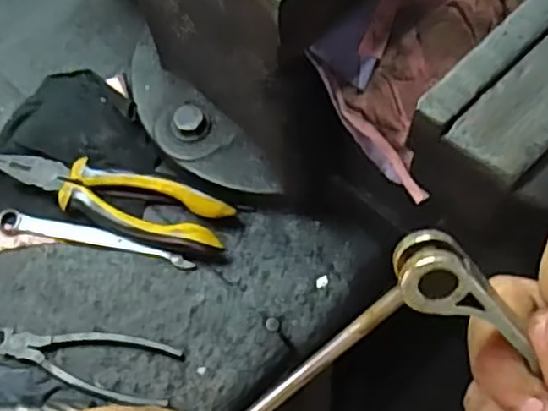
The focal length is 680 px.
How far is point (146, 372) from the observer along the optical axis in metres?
0.499

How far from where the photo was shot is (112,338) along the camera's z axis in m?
0.511

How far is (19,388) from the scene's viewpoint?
49.3 cm

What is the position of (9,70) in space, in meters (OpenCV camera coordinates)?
(-0.242, -0.124, 0.622)

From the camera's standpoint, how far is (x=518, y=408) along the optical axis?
187 mm

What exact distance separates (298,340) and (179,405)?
0.098 meters

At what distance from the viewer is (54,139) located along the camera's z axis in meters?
0.567

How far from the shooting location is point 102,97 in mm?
593

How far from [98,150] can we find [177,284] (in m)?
0.130

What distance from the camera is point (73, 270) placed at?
1.757 feet

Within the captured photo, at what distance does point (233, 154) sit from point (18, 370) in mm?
229

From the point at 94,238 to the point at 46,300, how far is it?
2.35 inches

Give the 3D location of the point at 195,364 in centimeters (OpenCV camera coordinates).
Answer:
(-5.8, 11.7, 49.9)

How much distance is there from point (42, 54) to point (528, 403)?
0.565 meters

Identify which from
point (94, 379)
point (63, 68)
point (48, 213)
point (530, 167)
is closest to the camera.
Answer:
point (530, 167)

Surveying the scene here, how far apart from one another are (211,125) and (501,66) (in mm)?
305

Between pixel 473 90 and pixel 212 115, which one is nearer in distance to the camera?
pixel 473 90

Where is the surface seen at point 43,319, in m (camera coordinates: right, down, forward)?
(-0.177, 0.087, 0.521)

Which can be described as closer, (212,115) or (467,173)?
(467,173)

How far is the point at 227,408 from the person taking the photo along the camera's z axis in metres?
0.488

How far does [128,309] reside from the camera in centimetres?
52.0

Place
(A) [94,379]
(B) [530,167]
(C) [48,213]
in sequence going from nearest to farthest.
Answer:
(B) [530,167]
(A) [94,379]
(C) [48,213]

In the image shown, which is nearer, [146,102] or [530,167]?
[530,167]
